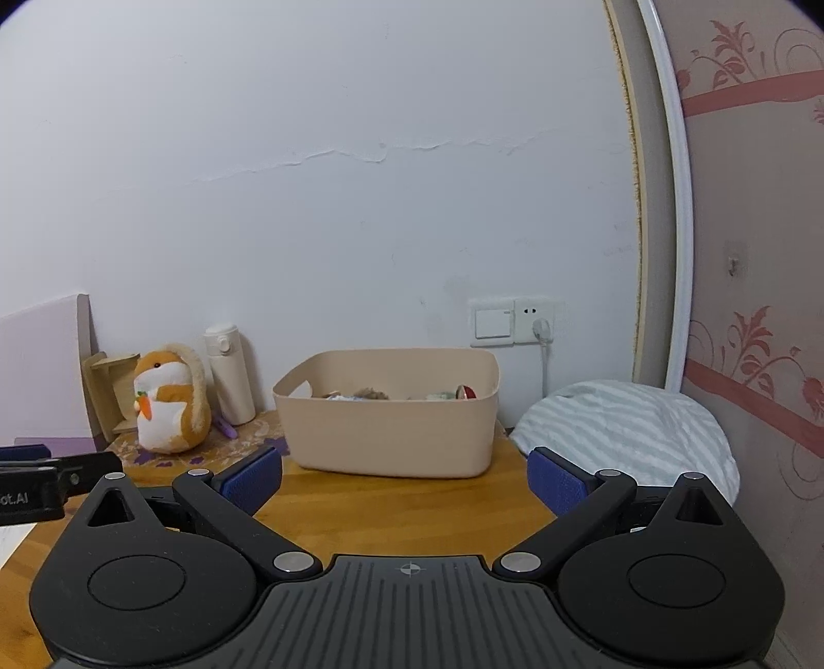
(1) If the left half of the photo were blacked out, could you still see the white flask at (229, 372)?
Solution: No
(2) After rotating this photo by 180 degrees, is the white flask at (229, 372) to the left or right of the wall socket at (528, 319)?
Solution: Right
